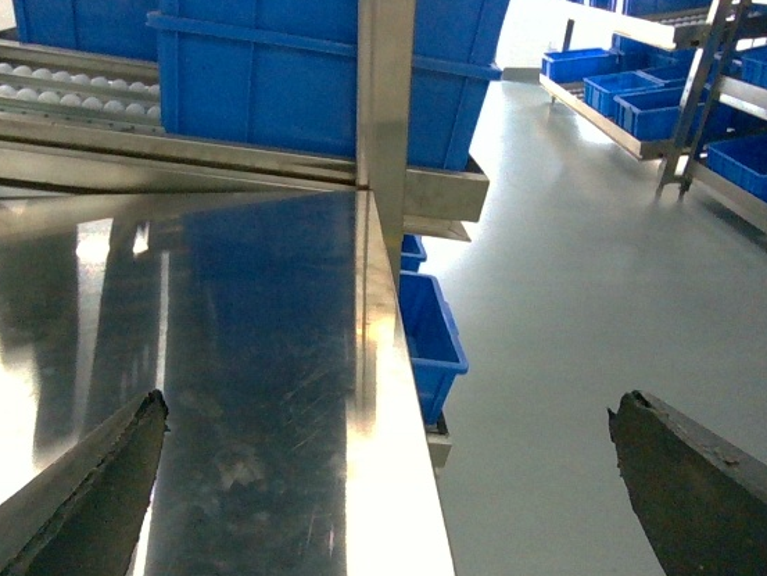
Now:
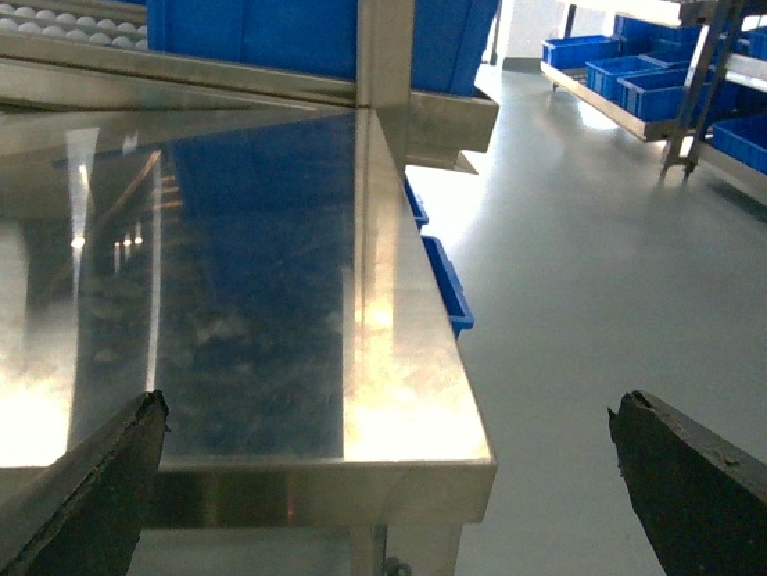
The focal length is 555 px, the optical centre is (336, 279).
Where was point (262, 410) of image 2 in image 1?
[278, 563]
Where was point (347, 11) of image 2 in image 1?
[347, 97]
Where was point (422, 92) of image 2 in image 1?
[417, 169]
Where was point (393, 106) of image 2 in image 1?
[390, 187]
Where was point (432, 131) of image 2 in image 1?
[427, 204]
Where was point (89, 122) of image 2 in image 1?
[109, 208]
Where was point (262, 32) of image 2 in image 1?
[268, 114]
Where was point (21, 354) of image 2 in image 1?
hidden
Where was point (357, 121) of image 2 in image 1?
[356, 208]
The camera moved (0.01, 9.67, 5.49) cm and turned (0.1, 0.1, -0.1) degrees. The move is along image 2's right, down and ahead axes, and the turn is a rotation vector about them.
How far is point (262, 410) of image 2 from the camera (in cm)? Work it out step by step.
Same point in image 1: (278, 563)
Lens distortion: small
Without the rotation = (278, 563) rotated by (-0.1, -0.1, 0.1) degrees = (276, 564)
Parallax in y = 564 - 410 = 154 px
Pixels from centre = 564 - 279 = 285 px
Depth = (focal length * move down - pixels from centre * move ahead) / parallax = (555 * 9.67 - 285 * 5.49) / 154 = (5366.85 - 1564.65) / 154 = 3802.2 / 154 = 24.7 cm
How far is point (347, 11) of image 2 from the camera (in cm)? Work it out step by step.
Same point in image 1: (347, 97)
Lens distortion: small
Without the rotation = (347, 97) rotated by (-0.1, -0.1, 0.1) degrees = (346, 98)
Parallax in y = 98 - 11 = 87 px
Pixels from centre = 98 - 279 = -181 px
Depth = (focal length * move down - pixels from centre * move ahead) / parallax = (555 * 9.67 - (-181) * 5.49) / 87 = (5366.85 - (-993.69)) / 87 = 6360.54 / 87 = 73.1 cm
